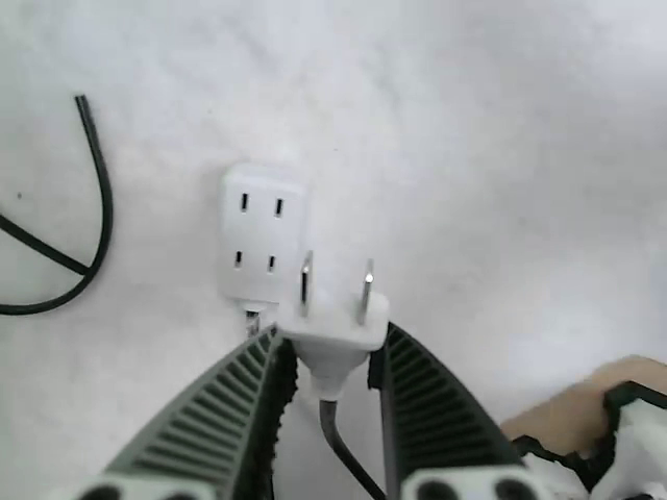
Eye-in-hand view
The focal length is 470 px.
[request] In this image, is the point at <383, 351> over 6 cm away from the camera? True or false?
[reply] True.
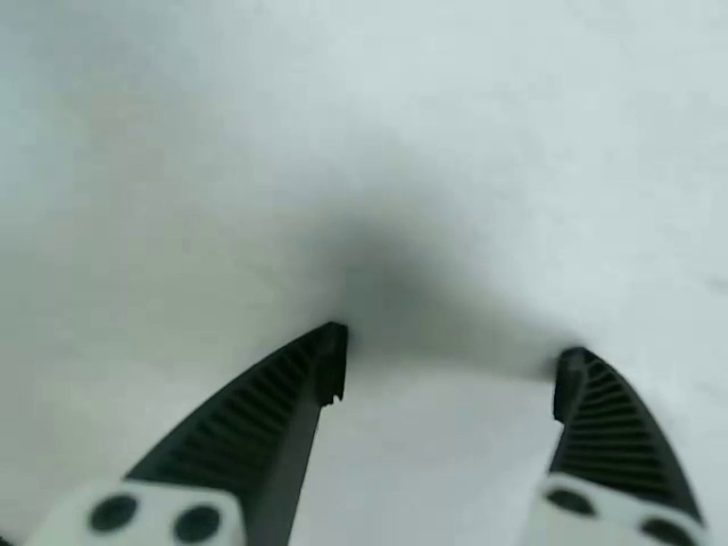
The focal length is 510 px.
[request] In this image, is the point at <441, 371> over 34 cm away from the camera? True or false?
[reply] False.
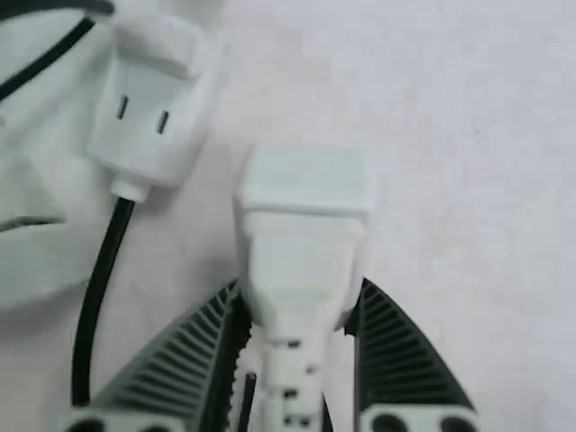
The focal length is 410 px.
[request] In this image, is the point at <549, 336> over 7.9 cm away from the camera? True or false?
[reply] True.
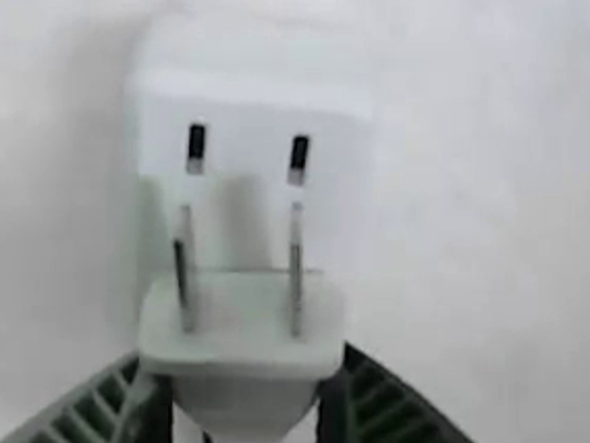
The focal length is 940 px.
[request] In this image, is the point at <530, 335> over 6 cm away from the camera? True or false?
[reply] True.
